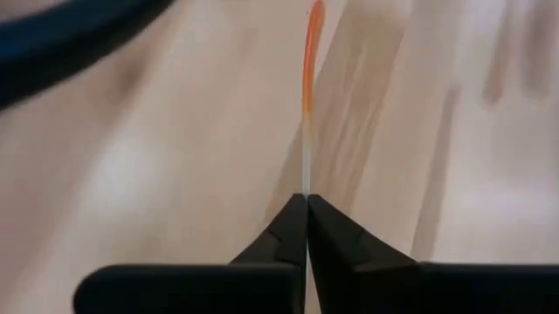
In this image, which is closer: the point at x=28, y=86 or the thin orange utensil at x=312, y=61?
The point at x=28, y=86.
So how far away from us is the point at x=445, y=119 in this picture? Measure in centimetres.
21.3 centimetres.
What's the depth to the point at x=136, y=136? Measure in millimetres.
153 millimetres.
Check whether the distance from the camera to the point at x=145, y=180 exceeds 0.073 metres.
Yes.
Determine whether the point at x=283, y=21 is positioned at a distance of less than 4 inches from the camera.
No.
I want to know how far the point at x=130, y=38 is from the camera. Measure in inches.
6.4 inches.
